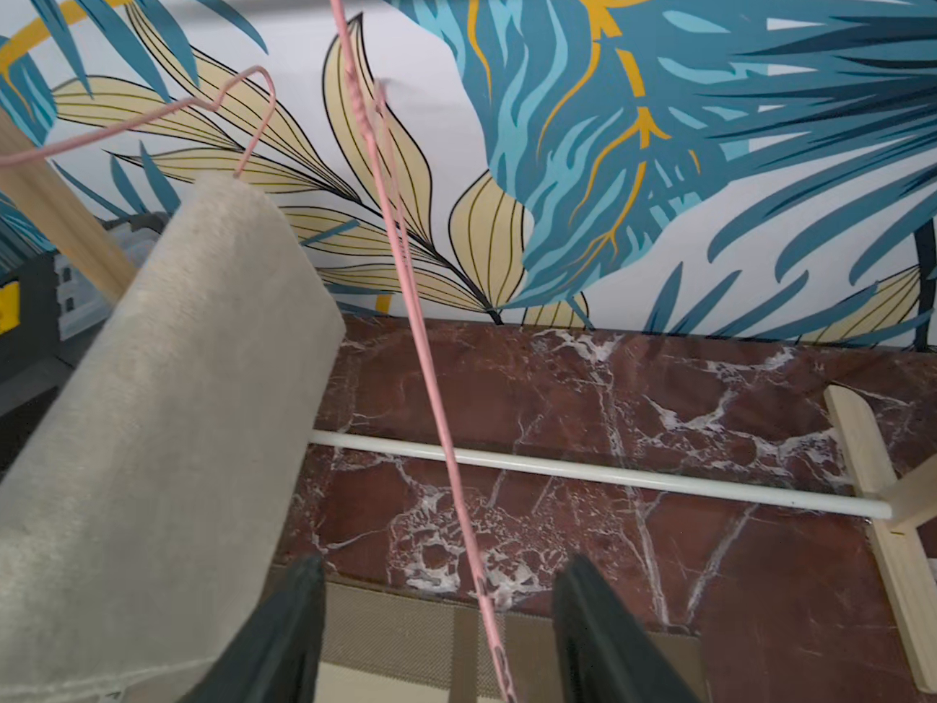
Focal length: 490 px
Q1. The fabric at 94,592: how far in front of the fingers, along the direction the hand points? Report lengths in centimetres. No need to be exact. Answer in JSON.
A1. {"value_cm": 9}

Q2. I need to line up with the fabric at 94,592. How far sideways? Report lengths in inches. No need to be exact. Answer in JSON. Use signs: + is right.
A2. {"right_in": -7}

